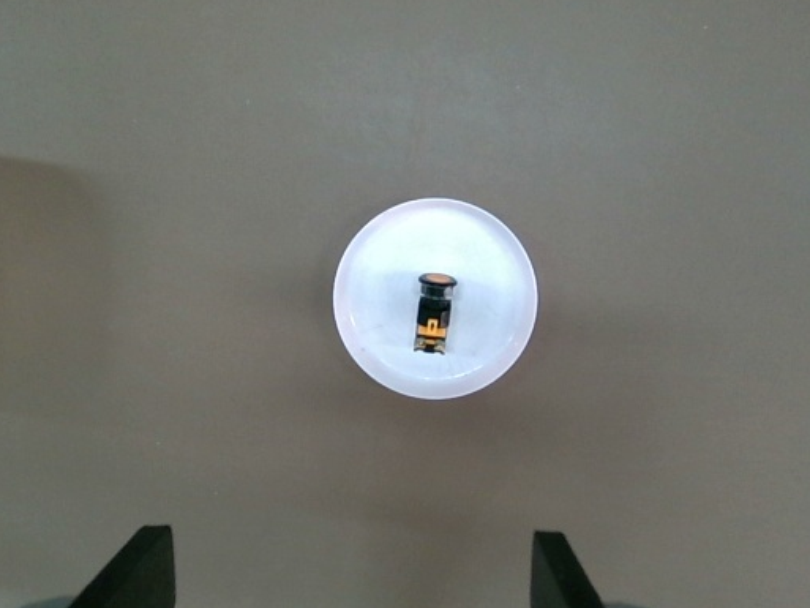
In the wrist camera image, what side-to-side and up-down translation aligns the tool tip with the switch at [435, 310], in millimeters?
Answer: right: 46 millimeters; up: 27 millimeters
If the gripper moves 800 millimeters in the direction it points, is it still short of the switch at [435, 310], or not?
Answer: no
